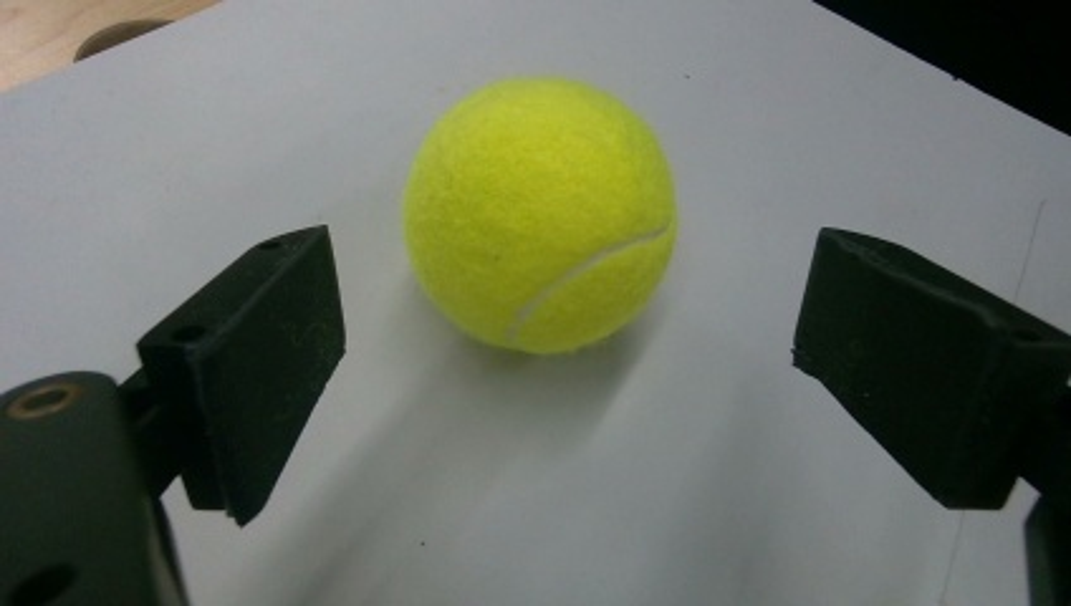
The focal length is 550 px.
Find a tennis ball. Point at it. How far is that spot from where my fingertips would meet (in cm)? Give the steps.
Where the fingertips would meet: at (559, 279), depth ≈ 10.8 cm
Tennis ball: at (541, 208), depth ≈ 10.7 cm
Ahead = object depth - fingertip depth = 10.7 - 10.8 = -0.1 cm
Right of the fingertips ≈ -0.3 cm
Down from the fingertips ≈ -1.4 cm
Distance = √(ahead² + right² + down²) = √((-0.1)² + (-0.3)² + (-1.4)²) = 1.4 cm
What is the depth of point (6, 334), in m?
0.131
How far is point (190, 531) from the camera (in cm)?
11.7
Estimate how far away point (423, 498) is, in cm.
12.9
